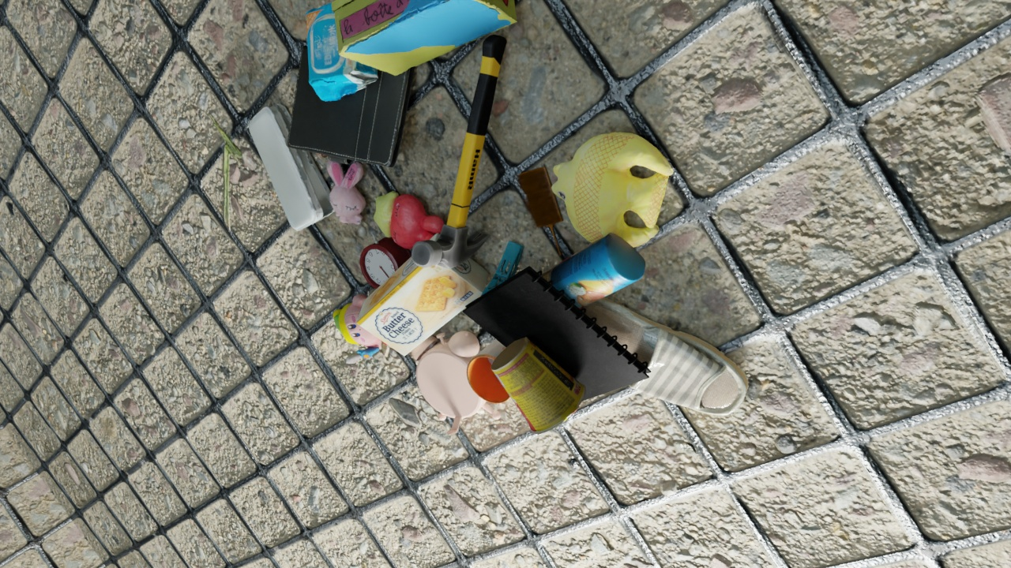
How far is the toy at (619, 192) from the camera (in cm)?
95.5
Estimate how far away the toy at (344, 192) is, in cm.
118.9
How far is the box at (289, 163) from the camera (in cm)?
123.1
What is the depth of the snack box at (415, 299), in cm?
115.2
